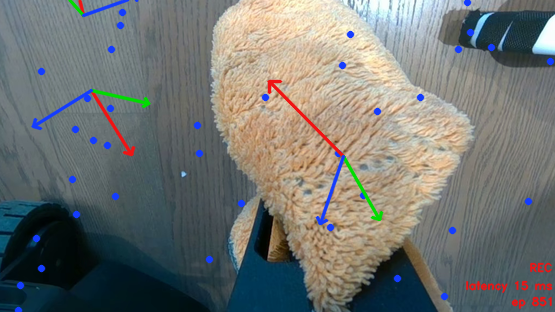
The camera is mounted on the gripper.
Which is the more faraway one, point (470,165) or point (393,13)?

Point (470,165), by depth.

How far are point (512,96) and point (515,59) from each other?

I'd say 4.2 centimeters.

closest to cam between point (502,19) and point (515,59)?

Point (502,19) is closer to the camera.

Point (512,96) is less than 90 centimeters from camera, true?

yes

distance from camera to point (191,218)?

Somewhere near 47.9 centimeters.

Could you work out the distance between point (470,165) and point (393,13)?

About 21.1 centimeters.

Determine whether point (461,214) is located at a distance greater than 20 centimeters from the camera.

yes

